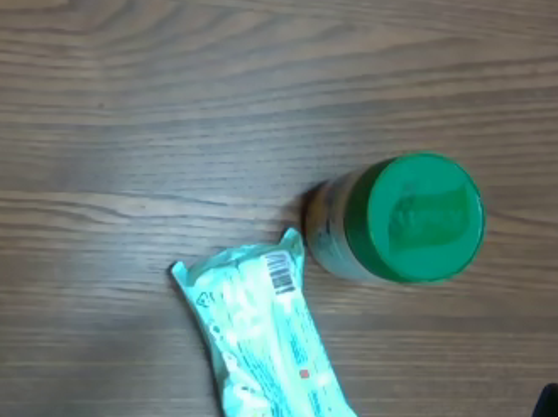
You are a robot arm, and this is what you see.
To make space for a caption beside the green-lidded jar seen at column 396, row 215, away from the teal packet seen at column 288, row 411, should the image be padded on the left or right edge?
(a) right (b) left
(a) right
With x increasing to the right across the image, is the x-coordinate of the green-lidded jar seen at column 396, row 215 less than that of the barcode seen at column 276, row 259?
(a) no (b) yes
(a) no
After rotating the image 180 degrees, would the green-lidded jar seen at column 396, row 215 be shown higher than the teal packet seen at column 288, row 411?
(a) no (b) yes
(a) no
